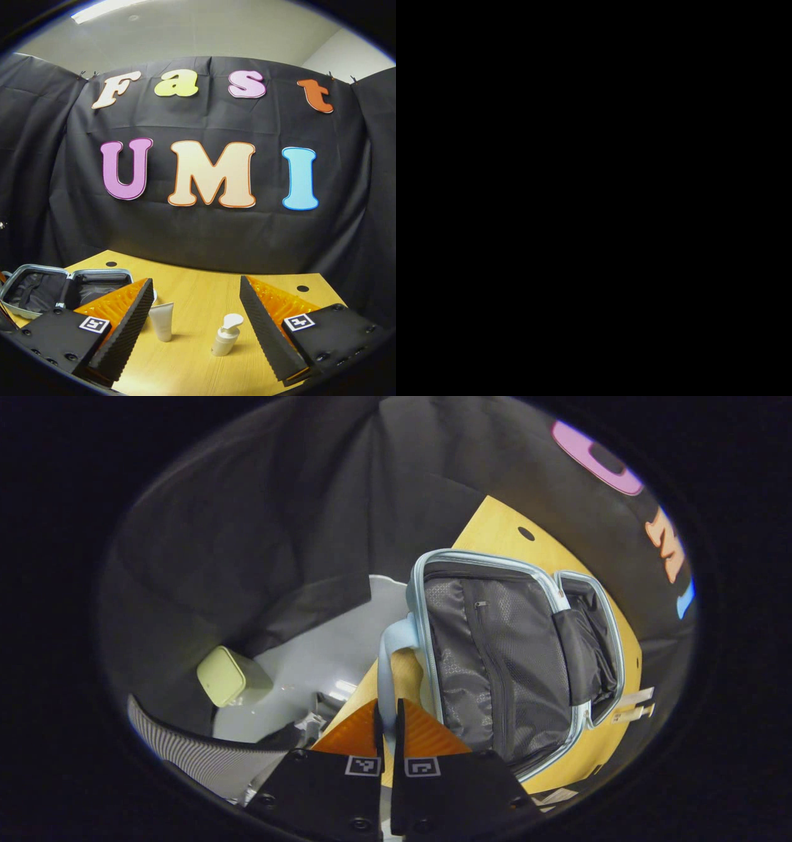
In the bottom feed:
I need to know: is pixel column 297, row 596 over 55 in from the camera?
nope

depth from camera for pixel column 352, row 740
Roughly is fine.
roughly 3 in

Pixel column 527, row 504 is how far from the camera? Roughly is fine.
roughly 16 in

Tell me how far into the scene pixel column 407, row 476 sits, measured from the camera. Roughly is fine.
roughly 19 in

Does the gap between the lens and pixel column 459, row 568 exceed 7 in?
yep

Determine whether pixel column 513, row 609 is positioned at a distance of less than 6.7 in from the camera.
nope

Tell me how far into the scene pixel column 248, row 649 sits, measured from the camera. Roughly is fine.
roughly 26 in

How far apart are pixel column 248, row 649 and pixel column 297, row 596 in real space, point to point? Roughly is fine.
roughly 13 in

